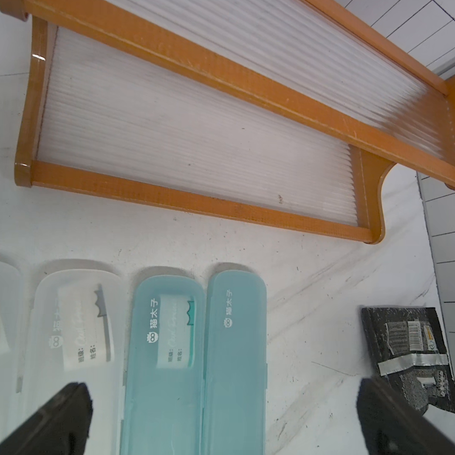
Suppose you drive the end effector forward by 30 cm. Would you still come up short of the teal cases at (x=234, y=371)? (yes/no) no
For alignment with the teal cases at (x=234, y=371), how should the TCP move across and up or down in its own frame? 0.025 m to the right and 0.183 m down
